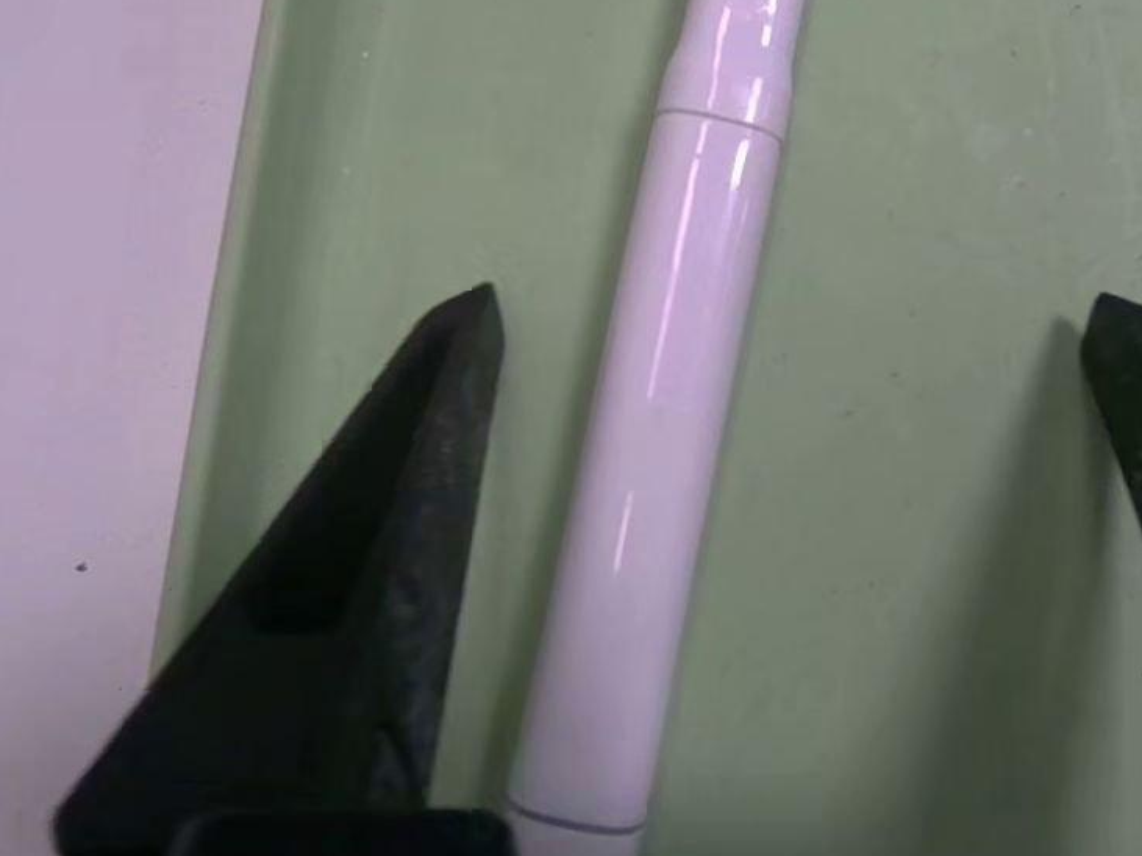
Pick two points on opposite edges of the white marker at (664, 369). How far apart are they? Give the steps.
Physical size ~ 1.5 cm
Edge pixels: (603, 357), (732, 383)
Size in the image = sqrt((732 - 603)**2 + (383 - 357)**2) = 132 px
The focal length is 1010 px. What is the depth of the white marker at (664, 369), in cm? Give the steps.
Depth = focal length * physical size / size in the image = 1010 * 1.5 / 132 = 11.5 cm
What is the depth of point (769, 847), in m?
0.125
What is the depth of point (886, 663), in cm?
12.6
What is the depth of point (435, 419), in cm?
9.7
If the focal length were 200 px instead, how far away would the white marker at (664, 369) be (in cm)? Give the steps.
Depth = focal length * physical size / size in the image = 200 * 1.5 / 132 = 2.3 cm
